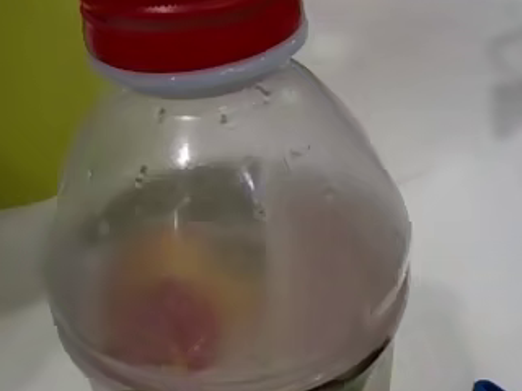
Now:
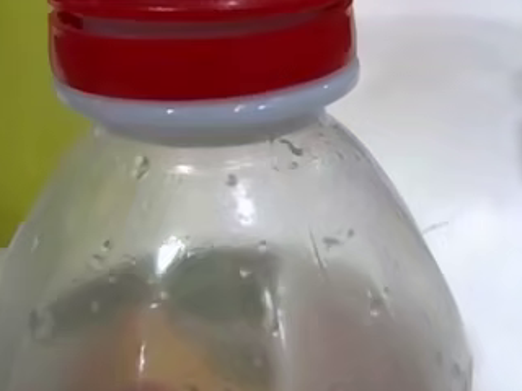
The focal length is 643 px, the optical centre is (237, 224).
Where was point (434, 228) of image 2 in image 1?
[410, 179]
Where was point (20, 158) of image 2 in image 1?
[38, 124]
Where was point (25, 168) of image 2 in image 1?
[42, 133]
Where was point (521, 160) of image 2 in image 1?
[493, 118]
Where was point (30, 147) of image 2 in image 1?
[46, 113]
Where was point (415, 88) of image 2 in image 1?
[398, 58]
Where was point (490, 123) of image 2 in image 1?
[466, 86]
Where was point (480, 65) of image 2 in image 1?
[459, 36]
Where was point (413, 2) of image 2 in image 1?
out of view
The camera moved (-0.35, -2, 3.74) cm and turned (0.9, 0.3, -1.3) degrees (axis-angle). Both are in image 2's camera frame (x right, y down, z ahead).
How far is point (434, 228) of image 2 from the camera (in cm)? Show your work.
Same point in image 1: (410, 179)
Lens distortion: small
Corrected for the turn = (410, 179) rotated by (-0.9, -0.3, 1.3) degrees = (407, 193)
Shift in y = 193 - 228 = -35 px
Pixels from centre = 193 - 224 = -31 px
Depth = (focal length × move down - pixels from centre × move ahead) / shift = (643 × (-2) - (-31) × 3.74) / (-35) = (-1286 - (-115.94)) / (-35) = -1170.06 / (-35) = 33.4 cm
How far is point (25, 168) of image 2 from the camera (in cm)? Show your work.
Same point in image 1: (42, 133)
Lens distortion: small
Corrected for the turn = (42, 133) rotated by (-0.9, -0.3, 1.3) degrees = (41, 139)
Shift in y = 139 - 168 = -29 px
Pixels from centre = 139 - 224 = -85 px
Depth = (focal length × move down - pixels from centre × move ahead) / shift = (643 × (-2) - (-85) × 3.74) / (-29) = (-1286 - (-317.9)) / (-29) = -968.1 / (-29) = 33.4 cm
